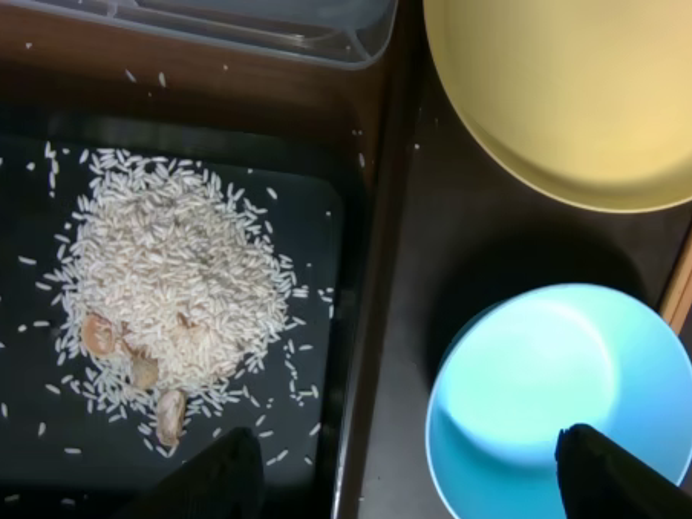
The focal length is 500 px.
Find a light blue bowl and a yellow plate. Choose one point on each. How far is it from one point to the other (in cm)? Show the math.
Light blue bowl: at (571, 357), depth ≈ 25.0 cm
Yellow plate: at (622, 97), depth ≈ 24.1 cm
Offset in the image plane ≈ 13.0 cm
Depth offset = 25.0 − 24.1 = 0.9 cm
Total distance = √(offset in the image plane² + depth offset²) = √(13.0² + 0.9²) = 13.0 cm
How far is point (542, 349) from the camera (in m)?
0.248
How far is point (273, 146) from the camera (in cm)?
22.3
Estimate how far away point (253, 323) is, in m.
0.227
